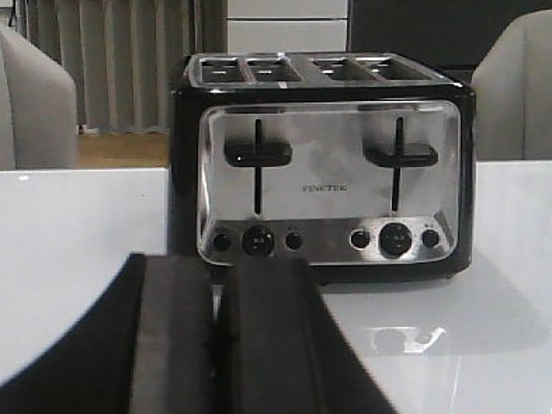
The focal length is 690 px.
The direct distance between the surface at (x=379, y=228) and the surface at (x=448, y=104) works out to 4.5 in.
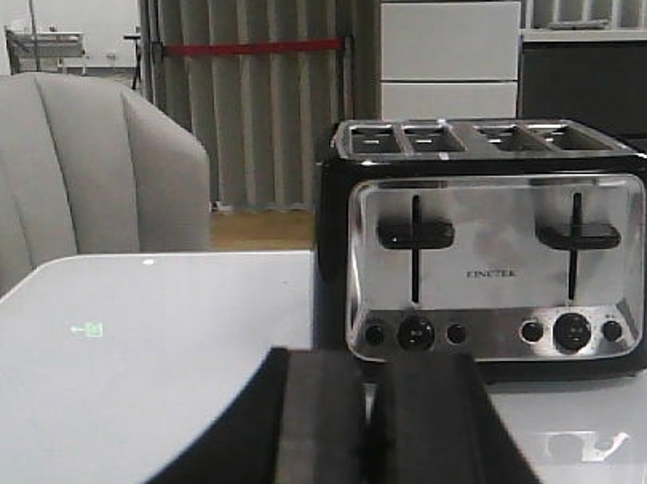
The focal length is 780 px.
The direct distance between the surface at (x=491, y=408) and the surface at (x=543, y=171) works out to 18.3 in.
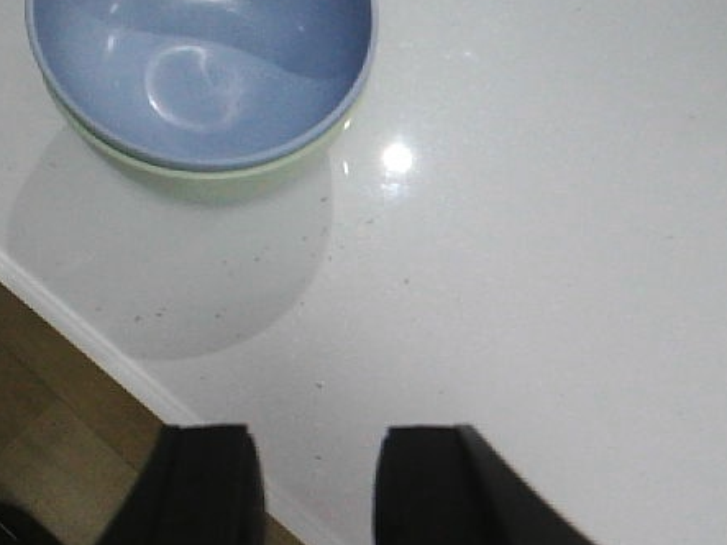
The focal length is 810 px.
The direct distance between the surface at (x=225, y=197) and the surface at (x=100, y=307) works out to 2.8 in.
